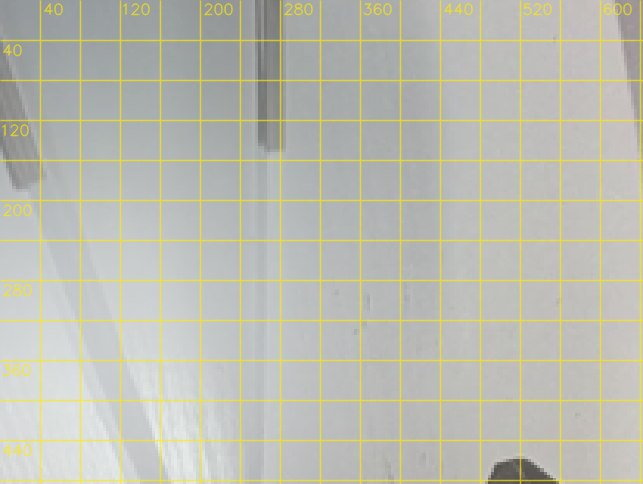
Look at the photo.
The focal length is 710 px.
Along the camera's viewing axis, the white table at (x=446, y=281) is 193 mm out.
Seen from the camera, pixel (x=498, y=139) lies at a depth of 190 mm.
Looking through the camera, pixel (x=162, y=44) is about 165 mm away.
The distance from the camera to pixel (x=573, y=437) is 214 mm.
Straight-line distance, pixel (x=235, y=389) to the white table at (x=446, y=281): 63 mm.
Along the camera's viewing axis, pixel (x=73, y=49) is 160 mm out.
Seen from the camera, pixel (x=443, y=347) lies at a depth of 196 mm.
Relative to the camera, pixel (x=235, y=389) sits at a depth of 185 mm.
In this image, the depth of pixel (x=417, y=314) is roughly 193 mm.
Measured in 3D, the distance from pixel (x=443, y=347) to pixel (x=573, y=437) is 60 mm.
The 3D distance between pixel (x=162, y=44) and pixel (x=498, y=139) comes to 93 mm.
